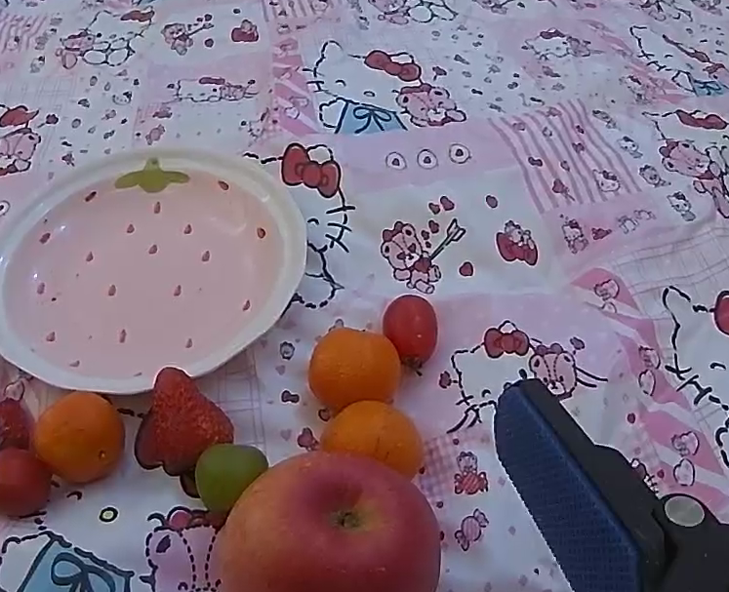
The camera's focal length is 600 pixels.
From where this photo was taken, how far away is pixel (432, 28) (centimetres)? 53.0 cm.
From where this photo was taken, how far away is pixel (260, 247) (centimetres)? 36.1 cm.
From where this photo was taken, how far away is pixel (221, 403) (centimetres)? 28.9 cm.
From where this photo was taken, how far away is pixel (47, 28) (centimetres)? 53.4 cm.
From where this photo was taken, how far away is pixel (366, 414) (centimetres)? 25.6 cm.
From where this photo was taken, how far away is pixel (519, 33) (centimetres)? 52.6 cm.
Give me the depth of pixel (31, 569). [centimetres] 20.3 cm.
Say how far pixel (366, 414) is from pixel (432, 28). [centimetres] 41.2 cm.
